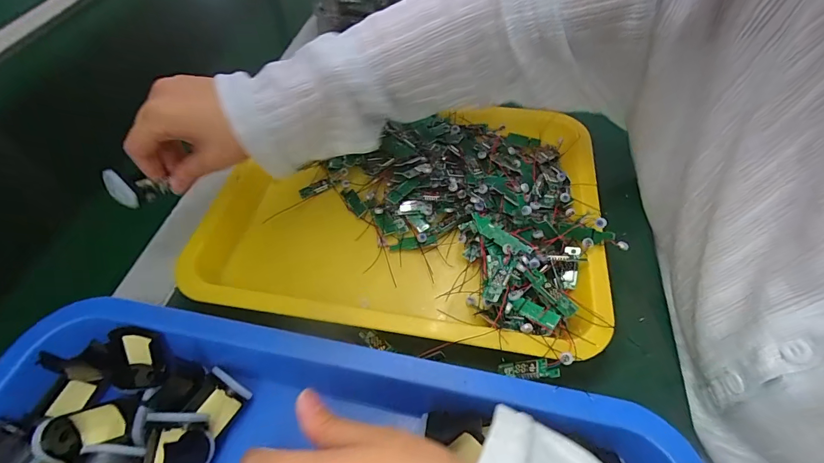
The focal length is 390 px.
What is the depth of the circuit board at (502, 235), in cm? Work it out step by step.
Edges: (472, 214), (530, 253)
Real span ≈ 5.8 cm
Span in the image = √((530 - 472)² + (253 - 214)²) = 70 px
Distance = focal length × real span / span in the image = 390 × 5.8 / 70 = 32.3 cm
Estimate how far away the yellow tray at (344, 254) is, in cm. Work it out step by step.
Edges: (179, 254), (613, 325)
Real span ≈ 40.3 cm
Span in the image = √((613 - 179)² + (325 - 254)²) = 440 px
Distance = focal length × real span / span in the image = 390 × 40.3 / 440 = 35.7 cm
